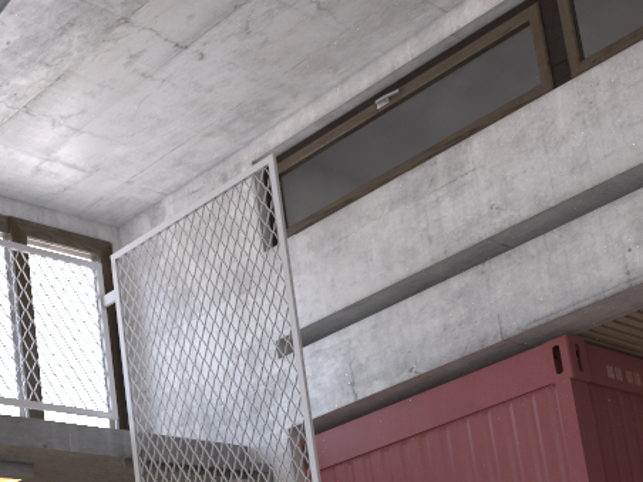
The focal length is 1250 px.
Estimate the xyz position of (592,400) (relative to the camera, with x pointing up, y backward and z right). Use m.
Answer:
(-0.80, -6.36, 1.39)

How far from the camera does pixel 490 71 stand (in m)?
7.03

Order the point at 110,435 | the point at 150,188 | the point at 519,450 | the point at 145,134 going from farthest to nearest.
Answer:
the point at 150,188 → the point at 145,134 → the point at 110,435 → the point at 519,450

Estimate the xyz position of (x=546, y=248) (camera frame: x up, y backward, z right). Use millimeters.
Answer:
(-39, -6378, 1125)

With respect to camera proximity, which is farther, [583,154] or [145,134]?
[145,134]

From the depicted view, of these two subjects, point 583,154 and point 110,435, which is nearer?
point 583,154

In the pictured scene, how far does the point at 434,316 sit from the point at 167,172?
2.39 metres

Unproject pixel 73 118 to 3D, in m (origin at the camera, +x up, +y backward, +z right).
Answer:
(0.68, -7.64, -1.44)

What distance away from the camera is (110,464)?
22.9ft

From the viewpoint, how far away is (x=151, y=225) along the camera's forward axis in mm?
8713

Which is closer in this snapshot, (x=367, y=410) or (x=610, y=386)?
(x=610, y=386)

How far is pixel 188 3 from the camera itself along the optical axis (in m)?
6.81

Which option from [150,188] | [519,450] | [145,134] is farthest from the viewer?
[150,188]

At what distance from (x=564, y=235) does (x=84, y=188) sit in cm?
344

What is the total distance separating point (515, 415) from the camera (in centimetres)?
642

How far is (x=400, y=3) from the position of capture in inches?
278

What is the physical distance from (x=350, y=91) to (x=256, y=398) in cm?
187

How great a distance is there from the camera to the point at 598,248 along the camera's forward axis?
6166 mm

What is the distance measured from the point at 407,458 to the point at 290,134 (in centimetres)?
219

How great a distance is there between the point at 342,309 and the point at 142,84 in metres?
1.67

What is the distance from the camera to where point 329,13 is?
7.06 metres

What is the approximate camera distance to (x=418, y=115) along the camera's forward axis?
733 cm

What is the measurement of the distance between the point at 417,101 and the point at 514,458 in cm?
215
